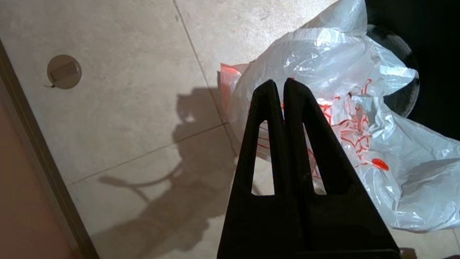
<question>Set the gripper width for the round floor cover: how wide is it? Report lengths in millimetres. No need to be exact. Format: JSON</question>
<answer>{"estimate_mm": 60}</answer>
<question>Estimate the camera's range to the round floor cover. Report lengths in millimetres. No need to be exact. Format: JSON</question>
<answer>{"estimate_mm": 584}</answer>
